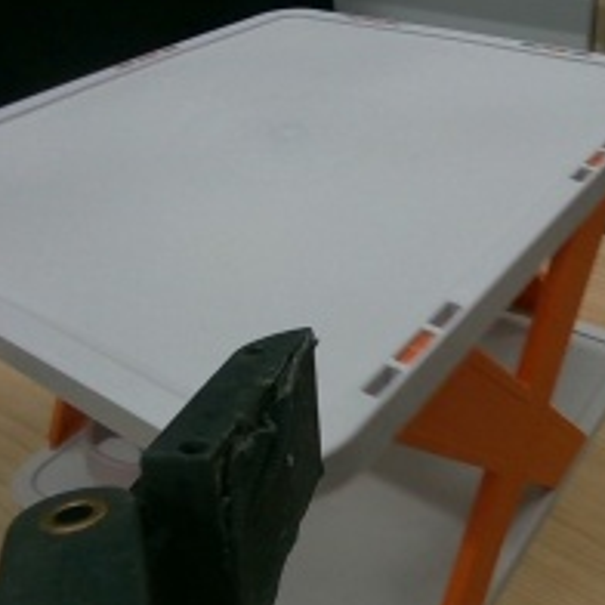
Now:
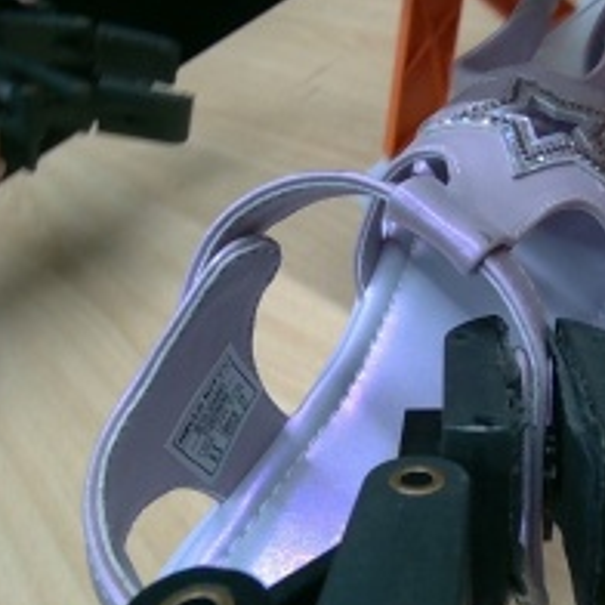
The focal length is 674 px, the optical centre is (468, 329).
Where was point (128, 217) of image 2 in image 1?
out of view
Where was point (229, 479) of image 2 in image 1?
out of view
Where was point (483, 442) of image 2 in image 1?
on the gripper
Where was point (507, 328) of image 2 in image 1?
out of view
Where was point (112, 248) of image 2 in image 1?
out of view
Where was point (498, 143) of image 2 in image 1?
out of view
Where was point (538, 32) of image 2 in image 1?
hidden
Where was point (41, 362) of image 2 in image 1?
out of view
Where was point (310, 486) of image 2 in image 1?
out of view
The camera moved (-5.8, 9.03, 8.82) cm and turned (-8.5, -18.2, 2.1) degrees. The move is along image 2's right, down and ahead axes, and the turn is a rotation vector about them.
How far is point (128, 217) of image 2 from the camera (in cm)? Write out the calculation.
Same point in image 1: out of view, so can't triangulate
Depth ≈ 37.5 cm
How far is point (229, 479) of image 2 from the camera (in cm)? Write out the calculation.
Same point in image 1: out of view, so can't triangulate
Depth ≈ 15.7 cm
